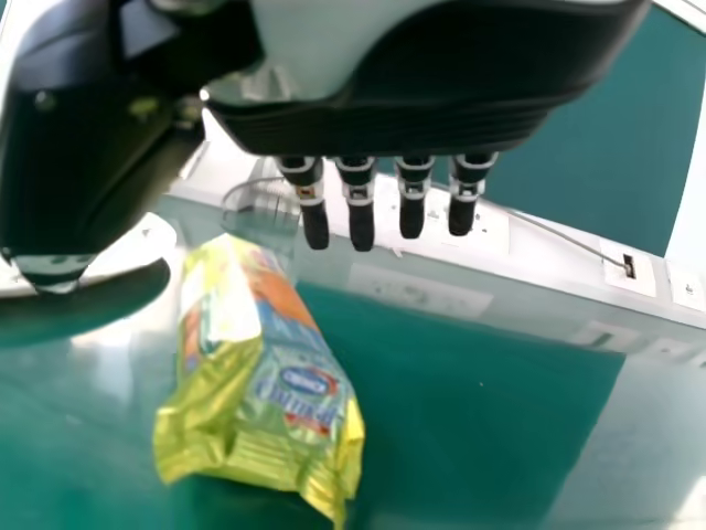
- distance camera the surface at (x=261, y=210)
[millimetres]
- 591 mm.
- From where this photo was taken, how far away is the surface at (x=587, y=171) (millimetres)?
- 648 mm.
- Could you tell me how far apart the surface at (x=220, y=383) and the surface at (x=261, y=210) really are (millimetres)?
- 508 mm.
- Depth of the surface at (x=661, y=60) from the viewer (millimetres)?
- 605 mm.
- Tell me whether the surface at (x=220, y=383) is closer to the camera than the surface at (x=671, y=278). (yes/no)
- Yes.
